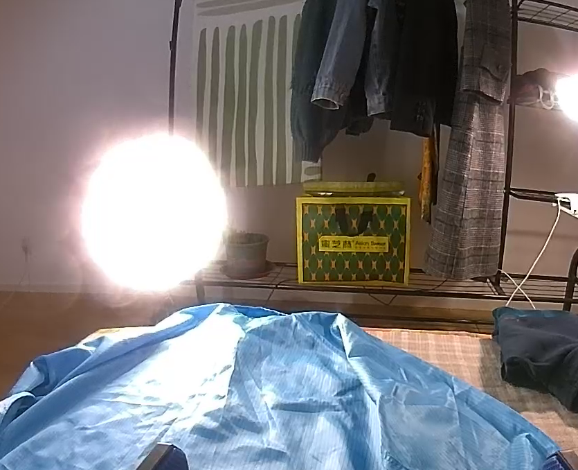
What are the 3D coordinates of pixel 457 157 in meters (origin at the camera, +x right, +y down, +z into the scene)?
(0.406, -0.206, 0.986)

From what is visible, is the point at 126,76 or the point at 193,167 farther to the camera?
the point at 126,76

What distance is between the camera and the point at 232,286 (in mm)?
1369

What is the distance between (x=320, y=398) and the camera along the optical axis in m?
0.56

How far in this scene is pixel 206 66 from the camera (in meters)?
1.27

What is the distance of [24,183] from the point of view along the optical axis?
193.6 centimetres

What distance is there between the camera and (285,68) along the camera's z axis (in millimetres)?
1216

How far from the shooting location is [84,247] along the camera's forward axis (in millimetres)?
1927

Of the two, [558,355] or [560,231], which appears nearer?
[558,355]

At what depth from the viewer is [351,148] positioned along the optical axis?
1.40 m

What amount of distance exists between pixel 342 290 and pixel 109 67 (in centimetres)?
142.4

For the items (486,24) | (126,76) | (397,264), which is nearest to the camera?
(486,24)

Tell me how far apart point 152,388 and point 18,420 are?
0.771 feet

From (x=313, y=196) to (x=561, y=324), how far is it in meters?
0.81

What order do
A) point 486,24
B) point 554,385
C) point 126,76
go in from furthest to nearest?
point 126,76, point 486,24, point 554,385

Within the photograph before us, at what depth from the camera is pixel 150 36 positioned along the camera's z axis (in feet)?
5.28

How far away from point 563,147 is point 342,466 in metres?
1.45

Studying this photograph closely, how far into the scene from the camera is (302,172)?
1288 mm

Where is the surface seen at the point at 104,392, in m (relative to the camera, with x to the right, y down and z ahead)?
(-0.309, 0.237, 0.610)

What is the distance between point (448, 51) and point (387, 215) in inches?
19.55

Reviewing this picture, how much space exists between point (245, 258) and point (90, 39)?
1339 millimetres

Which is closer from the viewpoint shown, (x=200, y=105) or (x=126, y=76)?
(x=200, y=105)

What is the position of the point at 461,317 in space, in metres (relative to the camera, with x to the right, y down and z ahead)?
(0.651, 0.303, 1.490)
